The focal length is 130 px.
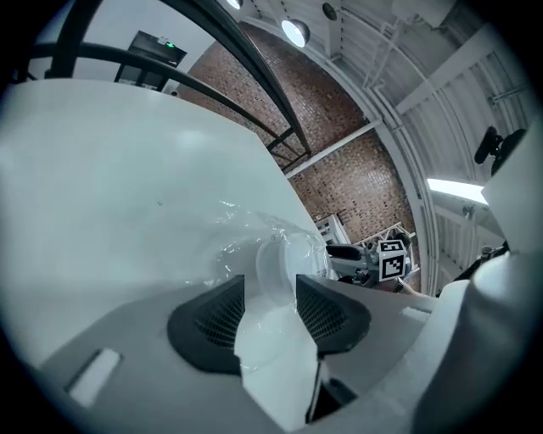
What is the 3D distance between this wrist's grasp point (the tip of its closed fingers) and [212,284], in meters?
0.06

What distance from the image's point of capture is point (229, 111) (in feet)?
9.11

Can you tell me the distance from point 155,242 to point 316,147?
9.588ft

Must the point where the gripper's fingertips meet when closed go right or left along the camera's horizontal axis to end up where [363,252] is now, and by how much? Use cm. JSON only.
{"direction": "right", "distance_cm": 24.5}

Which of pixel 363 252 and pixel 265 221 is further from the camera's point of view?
pixel 363 252

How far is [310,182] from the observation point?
266.3cm

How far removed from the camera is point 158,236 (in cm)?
8.5

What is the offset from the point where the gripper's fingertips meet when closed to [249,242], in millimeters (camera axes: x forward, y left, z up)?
(62, 37, 15)

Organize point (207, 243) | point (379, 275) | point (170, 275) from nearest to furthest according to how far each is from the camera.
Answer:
point (170, 275), point (207, 243), point (379, 275)

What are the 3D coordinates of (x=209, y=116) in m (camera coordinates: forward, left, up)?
(0.239, 0.139, 0.228)

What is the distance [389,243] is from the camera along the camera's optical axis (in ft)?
0.82

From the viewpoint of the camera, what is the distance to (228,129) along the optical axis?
28.6cm

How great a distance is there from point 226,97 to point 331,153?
2.52 meters

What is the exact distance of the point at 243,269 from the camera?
146mm

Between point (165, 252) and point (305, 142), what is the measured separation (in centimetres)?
196.4

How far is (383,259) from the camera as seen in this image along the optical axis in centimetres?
21.5

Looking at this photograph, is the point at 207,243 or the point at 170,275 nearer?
the point at 170,275

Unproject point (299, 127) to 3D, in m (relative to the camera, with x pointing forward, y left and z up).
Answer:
(1.052, -0.271, 0.815)

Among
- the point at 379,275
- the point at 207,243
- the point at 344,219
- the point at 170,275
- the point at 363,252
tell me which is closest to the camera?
the point at 170,275

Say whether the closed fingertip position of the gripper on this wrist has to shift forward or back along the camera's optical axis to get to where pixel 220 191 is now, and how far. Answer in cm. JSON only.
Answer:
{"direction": "forward", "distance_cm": 6.1}

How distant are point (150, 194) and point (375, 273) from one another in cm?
40.5

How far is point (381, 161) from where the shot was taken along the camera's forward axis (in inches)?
78.85

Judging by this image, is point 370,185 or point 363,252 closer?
point 363,252

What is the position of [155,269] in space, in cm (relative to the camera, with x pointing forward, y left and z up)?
(7.3, 8.5, -4.1)

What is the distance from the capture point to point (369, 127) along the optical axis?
1807 mm

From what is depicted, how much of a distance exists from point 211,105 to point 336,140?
352.0cm

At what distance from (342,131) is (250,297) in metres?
3.06
